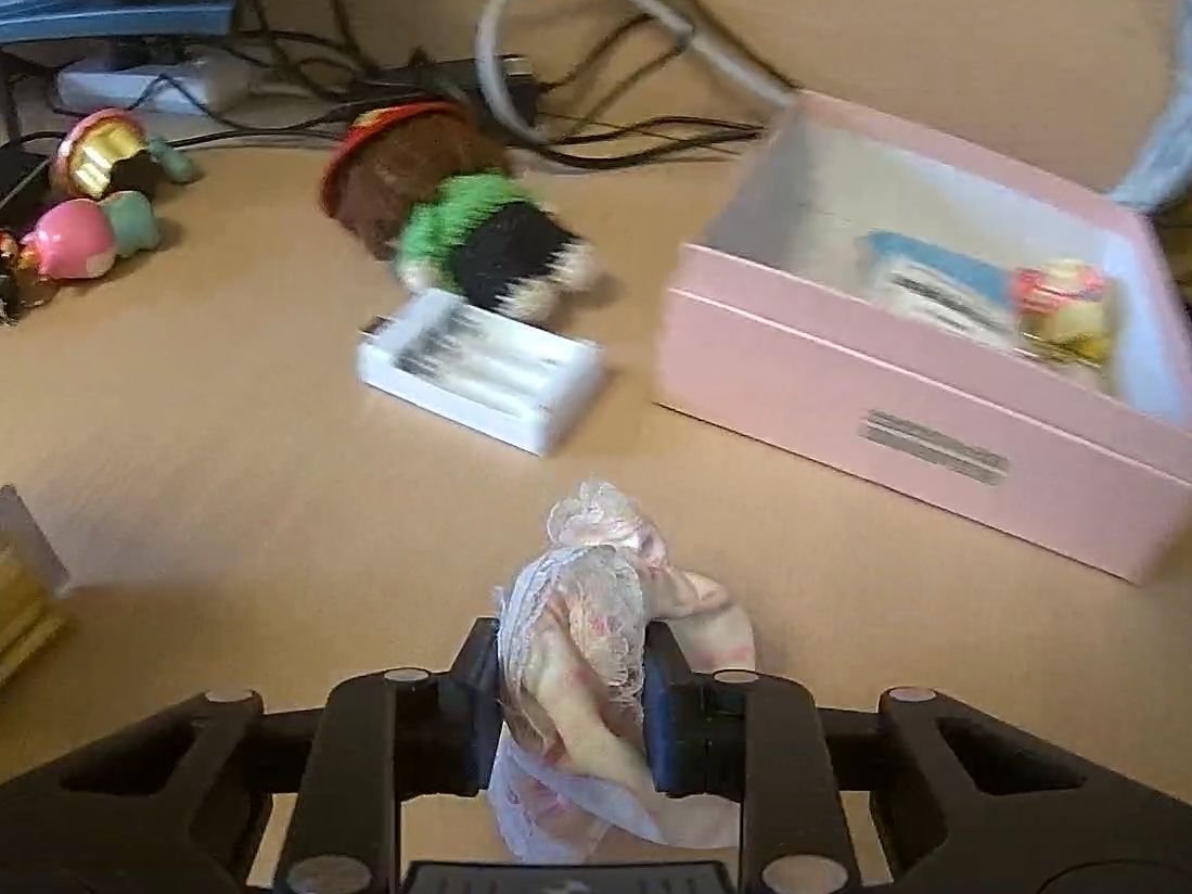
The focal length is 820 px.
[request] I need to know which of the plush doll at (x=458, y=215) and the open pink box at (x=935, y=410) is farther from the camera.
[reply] The plush doll
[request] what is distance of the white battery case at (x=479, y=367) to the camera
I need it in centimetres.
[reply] 28.3cm
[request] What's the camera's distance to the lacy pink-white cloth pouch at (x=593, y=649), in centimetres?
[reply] 12.2cm
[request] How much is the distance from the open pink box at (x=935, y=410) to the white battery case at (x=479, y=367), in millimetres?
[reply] 154mm
